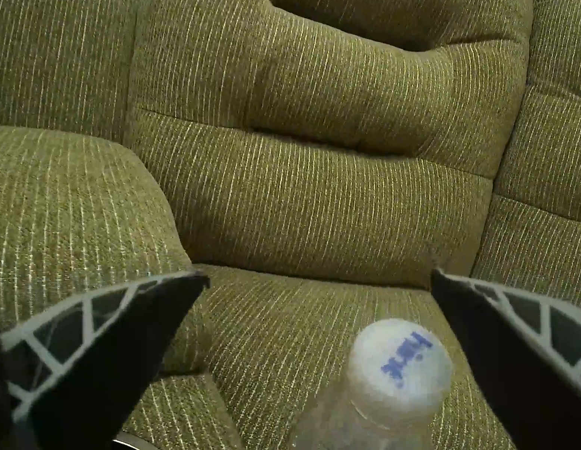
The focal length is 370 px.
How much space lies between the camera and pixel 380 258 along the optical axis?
1.837ft

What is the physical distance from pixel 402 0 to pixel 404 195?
0.324 meters

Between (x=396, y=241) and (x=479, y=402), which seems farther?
(x=396, y=241)

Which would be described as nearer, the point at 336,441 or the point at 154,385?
the point at 336,441

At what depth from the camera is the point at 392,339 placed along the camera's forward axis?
121mm

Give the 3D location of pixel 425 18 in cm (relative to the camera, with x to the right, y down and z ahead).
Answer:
(22.9, -35.0, 55.4)

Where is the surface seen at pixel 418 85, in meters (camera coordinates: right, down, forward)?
(0.200, -0.217, 0.535)

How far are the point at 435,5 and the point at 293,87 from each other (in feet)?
0.968

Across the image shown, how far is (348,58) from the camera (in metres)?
0.519

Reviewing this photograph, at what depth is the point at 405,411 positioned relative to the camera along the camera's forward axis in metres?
0.111

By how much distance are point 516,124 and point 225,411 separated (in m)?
0.644

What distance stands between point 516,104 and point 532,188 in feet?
0.493

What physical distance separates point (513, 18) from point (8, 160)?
2.517ft

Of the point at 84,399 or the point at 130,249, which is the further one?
the point at 130,249

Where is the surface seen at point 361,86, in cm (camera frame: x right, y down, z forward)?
(10.6, -20.8, 52.3)

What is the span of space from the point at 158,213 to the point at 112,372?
24.2 centimetres

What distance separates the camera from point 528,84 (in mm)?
597

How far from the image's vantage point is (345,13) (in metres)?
0.542

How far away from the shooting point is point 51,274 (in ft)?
0.673

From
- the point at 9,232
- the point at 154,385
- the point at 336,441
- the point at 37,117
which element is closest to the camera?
the point at 336,441

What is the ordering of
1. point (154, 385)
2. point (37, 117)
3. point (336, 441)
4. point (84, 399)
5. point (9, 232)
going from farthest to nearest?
1. point (37, 117)
2. point (154, 385)
3. point (9, 232)
4. point (336, 441)
5. point (84, 399)

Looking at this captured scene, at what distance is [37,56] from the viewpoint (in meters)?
0.463

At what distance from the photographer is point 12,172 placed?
10.63 inches
